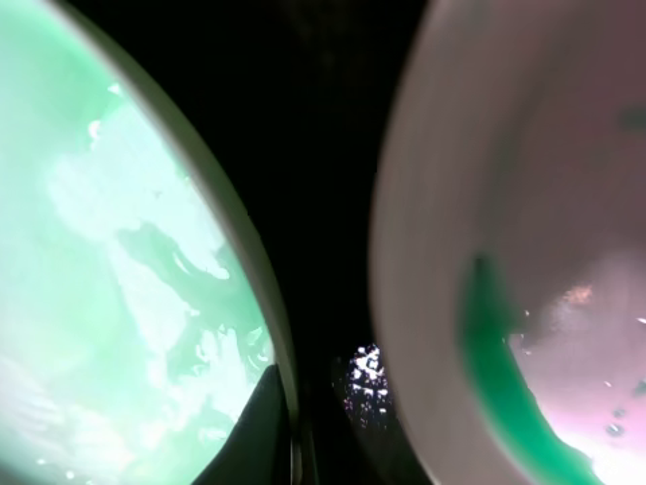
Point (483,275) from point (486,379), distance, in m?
0.023 metres

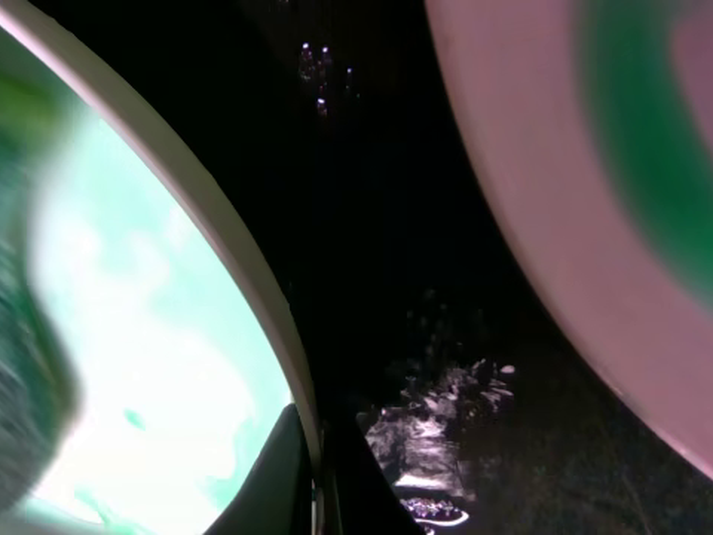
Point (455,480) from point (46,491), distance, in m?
0.115 metres

